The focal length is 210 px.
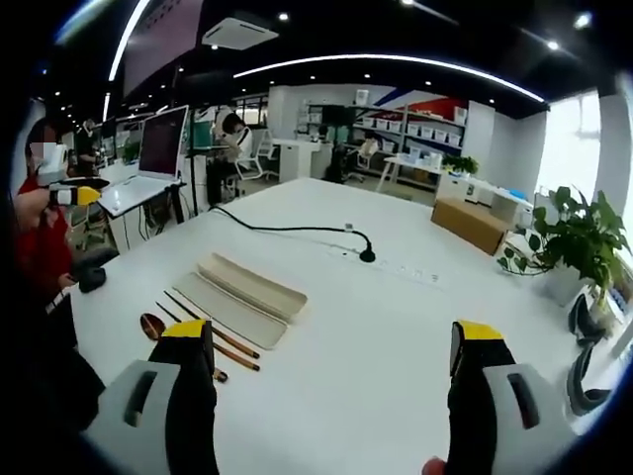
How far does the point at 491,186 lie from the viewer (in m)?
2.479

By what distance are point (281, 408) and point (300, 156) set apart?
12.133 feet

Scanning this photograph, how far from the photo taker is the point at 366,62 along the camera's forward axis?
161.07 inches

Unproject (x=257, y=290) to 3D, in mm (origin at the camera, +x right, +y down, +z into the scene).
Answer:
(-119, 101, 332)

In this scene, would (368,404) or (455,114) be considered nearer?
(368,404)

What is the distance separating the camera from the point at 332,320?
314 mm

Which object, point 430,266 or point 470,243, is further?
point 470,243

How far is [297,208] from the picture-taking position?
71.7 cm

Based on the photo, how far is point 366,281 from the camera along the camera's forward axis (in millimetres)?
408

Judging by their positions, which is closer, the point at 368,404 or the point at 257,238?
the point at 368,404

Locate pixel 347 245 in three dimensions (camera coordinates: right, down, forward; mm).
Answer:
(51, 37, 527)

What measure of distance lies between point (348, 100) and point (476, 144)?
383.4cm

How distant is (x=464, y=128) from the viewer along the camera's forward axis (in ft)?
13.165

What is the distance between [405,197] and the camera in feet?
12.247

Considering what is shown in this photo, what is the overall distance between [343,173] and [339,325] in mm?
4317

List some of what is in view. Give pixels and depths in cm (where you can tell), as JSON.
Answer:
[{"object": "brown spoon", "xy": [151, 325]}, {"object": "cardboard box", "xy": [473, 224], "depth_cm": 59.8}, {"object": "potted plant", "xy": [569, 242]}, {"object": "plug", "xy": [367, 256], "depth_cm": 47.0}, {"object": "beige cutlery case", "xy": [253, 286], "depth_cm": 34.0}, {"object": "person", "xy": [40, 237]}]

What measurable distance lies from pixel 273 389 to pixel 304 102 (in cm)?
666.5

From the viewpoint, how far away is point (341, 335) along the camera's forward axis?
0.287m
